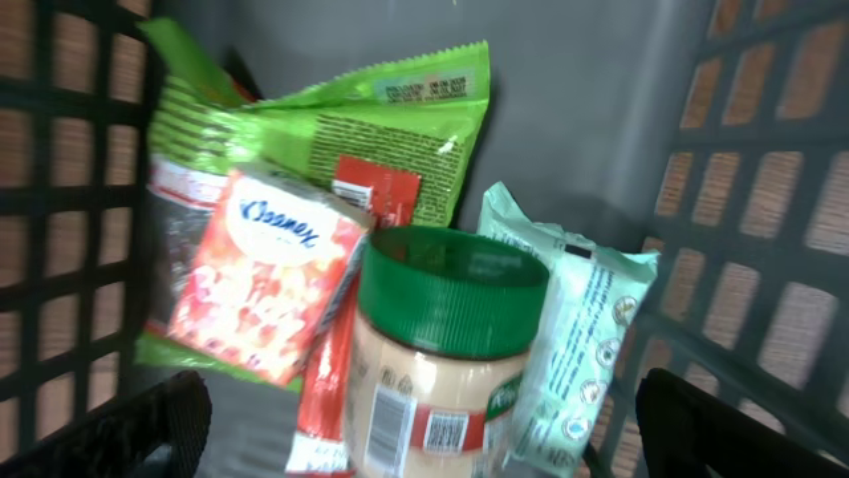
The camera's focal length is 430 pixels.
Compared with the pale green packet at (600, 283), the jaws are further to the left in the image.
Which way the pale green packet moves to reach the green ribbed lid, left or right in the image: left.
